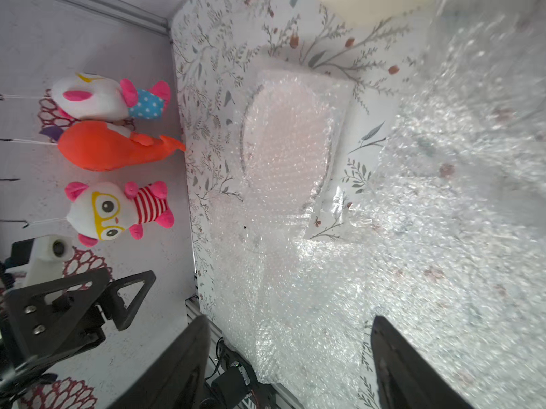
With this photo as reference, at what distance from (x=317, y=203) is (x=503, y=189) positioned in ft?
0.61

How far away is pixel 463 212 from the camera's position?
0.19 meters

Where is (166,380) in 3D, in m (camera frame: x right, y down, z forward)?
(-0.030, 0.047, 0.068)

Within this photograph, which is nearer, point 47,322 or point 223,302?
point 47,322

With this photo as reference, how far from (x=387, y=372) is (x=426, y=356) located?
21.6 centimetres

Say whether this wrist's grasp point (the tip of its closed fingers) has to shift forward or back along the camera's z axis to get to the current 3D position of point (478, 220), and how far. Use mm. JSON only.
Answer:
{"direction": "forward", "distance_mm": 88}

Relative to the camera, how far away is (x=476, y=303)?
0.19m

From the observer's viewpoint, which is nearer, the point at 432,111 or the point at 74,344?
the point at 432,111

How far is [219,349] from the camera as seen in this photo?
0.59 m

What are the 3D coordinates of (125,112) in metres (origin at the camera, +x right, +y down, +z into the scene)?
(-0.320, -0.189, 0.525)

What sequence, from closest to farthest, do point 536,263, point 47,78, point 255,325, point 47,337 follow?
point 536,263 < point 47,337 < point 255,325 < point 47,78

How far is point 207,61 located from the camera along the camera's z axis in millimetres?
464

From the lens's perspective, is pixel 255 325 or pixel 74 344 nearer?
pixel 74 344

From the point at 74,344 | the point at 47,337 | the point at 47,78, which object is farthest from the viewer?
the point at 47,78

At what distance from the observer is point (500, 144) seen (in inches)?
6.56

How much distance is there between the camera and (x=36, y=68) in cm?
49.9

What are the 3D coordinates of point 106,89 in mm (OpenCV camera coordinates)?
(-327, -213, 475)

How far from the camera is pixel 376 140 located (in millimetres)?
239

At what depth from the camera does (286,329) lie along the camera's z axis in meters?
0.39

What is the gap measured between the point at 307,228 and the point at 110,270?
561 millimetres

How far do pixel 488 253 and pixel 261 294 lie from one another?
34.6cm

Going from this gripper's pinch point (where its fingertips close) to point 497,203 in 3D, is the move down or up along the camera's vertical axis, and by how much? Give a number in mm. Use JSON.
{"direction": "up", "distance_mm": 50}

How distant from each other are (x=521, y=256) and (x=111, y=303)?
45.2 cm

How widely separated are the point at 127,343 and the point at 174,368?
0.76 metres

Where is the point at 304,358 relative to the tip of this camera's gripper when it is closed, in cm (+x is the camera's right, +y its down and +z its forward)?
(4.5, 18.4, 27.7)

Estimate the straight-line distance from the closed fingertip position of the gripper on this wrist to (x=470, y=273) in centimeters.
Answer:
19.6

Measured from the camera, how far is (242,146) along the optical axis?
1.273ft
